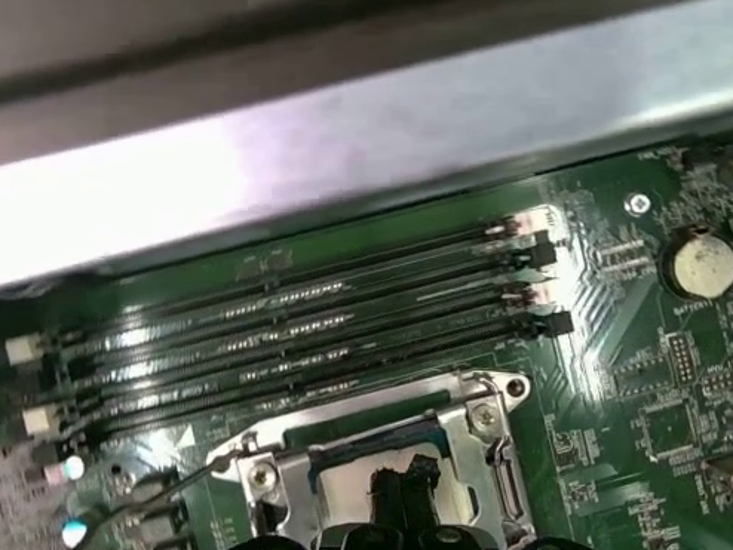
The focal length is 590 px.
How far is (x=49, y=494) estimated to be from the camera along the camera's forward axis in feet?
0.595

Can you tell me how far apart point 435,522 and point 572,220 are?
0.352ft

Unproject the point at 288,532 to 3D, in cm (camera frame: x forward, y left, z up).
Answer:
(17.6, 2.3, -7.7)

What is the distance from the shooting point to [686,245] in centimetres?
18.2

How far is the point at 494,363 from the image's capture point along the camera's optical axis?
18.6cm

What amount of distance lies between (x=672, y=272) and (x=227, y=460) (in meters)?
0.150

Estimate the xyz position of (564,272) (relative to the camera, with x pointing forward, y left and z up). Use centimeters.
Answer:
(18.7, -6.3, 0.1)

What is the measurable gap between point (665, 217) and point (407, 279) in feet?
0.282

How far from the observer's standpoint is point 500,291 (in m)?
0.181

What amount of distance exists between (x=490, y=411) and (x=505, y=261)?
46 millimetres

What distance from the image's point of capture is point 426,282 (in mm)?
182

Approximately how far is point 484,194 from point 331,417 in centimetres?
8.4

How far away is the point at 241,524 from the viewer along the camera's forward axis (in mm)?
184

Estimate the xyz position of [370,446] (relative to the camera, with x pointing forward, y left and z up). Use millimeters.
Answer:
(180, -1, -53)

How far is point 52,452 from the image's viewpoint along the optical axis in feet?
0.535

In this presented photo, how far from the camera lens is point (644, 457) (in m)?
0.189

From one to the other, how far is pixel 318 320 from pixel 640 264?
104 millimetres

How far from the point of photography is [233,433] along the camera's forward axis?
18.3 centimetres
